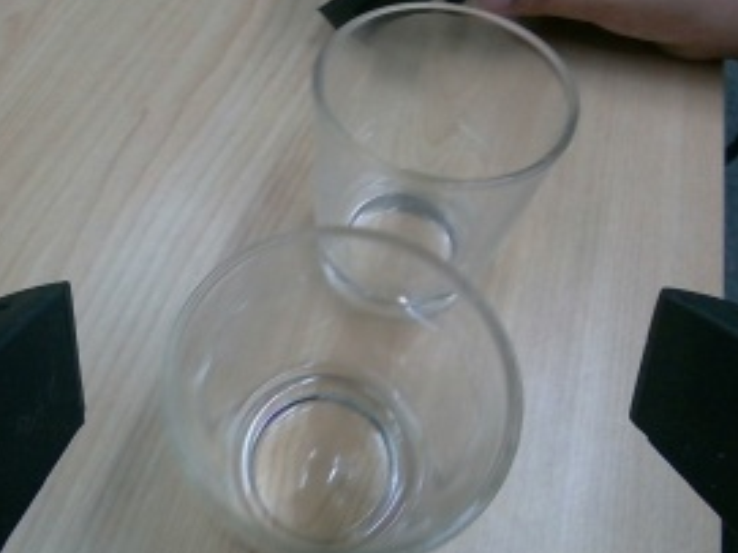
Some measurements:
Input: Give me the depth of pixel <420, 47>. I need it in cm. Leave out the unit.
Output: 19.7
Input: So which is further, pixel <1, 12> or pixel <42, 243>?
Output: pixel <1, 12>
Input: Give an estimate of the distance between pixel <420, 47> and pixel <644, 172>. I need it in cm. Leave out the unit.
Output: 13.4
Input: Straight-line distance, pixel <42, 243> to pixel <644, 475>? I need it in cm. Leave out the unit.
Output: 23.5
